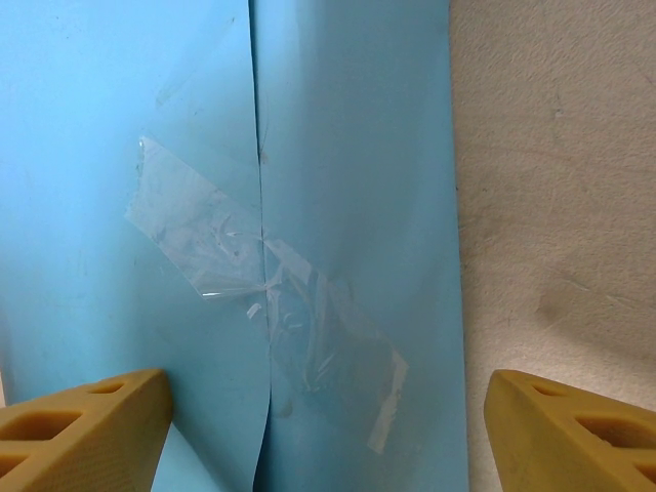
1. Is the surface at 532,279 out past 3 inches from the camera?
Yep.
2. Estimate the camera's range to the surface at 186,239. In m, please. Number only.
0.118
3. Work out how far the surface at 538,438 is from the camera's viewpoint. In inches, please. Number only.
2.9
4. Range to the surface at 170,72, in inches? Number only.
4.7
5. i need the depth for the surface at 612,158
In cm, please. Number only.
9.6
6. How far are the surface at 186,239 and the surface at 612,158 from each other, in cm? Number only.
11.4
